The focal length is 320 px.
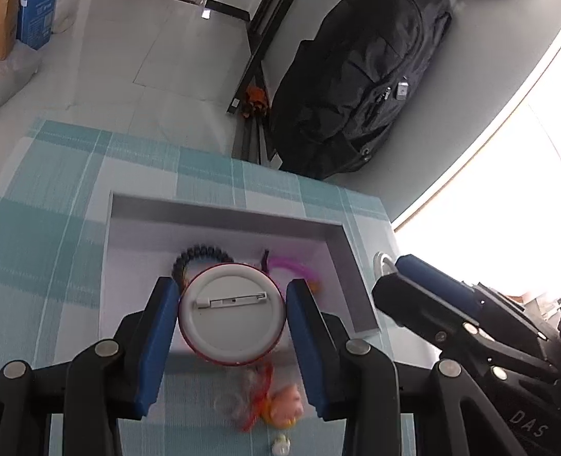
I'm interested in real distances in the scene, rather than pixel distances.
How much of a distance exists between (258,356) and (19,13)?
4.177ft

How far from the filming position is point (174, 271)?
0.21 metres

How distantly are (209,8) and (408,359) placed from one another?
8.293ft

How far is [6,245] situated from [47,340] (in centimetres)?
7.8

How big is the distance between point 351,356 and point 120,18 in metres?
1.89

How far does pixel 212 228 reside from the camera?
8.84 inches

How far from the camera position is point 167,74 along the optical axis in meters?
1.15

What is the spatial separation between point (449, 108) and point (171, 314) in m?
0.52

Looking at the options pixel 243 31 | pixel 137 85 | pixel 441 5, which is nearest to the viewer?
pixel 441 5

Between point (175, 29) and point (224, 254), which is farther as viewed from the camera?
point (175, 29)

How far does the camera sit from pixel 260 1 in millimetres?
1965

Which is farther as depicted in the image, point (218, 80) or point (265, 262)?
point (218, 80)

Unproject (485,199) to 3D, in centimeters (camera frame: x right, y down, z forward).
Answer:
(36.8, -4.3, 47.7)

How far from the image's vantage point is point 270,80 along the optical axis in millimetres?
1227

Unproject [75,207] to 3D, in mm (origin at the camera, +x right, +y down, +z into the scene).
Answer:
(-162, -15, 214)

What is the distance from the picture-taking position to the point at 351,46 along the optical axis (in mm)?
455

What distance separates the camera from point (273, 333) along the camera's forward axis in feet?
0.39

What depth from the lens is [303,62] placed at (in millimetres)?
581

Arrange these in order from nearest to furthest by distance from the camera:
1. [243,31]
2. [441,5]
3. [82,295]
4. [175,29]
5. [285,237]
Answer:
1. [82,295]
2. [285,237]
3. [441,5]
4. [175,29]
5. [243,31]

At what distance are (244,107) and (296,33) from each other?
35.7cm

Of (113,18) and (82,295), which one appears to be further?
(113,18)

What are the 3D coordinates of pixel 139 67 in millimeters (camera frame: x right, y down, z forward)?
(-564, -666, 1097)

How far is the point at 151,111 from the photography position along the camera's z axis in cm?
97.4
